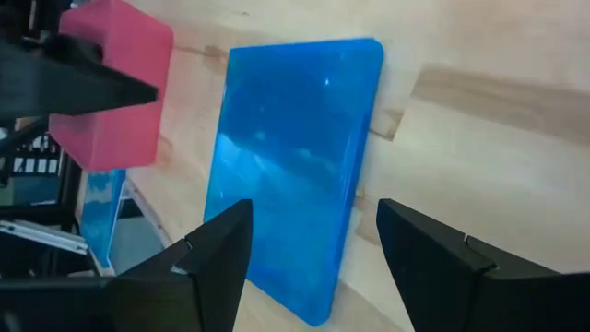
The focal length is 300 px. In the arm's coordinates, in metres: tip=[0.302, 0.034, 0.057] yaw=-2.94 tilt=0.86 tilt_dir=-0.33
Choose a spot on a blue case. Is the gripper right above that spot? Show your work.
Blue case: at (301, 86)
Going straight down, the gripper lands at: (404, 202)
Gap right in the image ≈ -0.071 m
Gap up in the image ≈ 0.075 m
Image right, in the arm's axes = (cos(yaw), sin(yaw)) = (cos(-2.94), sin(-2.94)) = (-0.980, -0.200)
Image up, in the arm's axes = (-sin(yaw), cos(yaw)) = (0.200, -0.980)
Move = gap right × image right + gap up × image up = -0.071 × (-0.980, -0.200) + 0.075 × (0.200, -0.980) = (0.085, -0.059) m
Target = tip + move = (0.302, 0.034) + (0.085, -0.059) = (0.387, -0.025) m
Distance to move = √(0.085² + (-0.059)²) = 0.103 m
Lined up (within 0.02 m)? 0.103 ≥ 0.02, so no
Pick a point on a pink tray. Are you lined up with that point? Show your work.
Pink tray: at (107, 138)
Going straight down, the gripper lands at: (404, 202)
Gap right in the image ≈ -0.293 m
Gap up in the image ≈ 0.053 m
Image right, in the arm's axes = (cos(yaw), sin(yaw)) = (cos(-2.94), sin(-2.94)) = (-0.980, -0.200)
Image up, in the arm's axes = (-sin(yaw), cos(yaw)) = (0.200, -0.980)
Move = gap right × image right + gap up × image up = -0.293 × (-0.980, -0.200) + 0.053 × (0.200, -0.980) = (0.298, 0.007) m
Target = tip + move = (0.302, 0.034) + (0.298, 0.007) = (0.600, 0.041) m
Distance to move = √(0.298² + 0.007²) = 0.298 m
Lined up (within 0.02 m)? 0.298 ≥ 0.02, so no
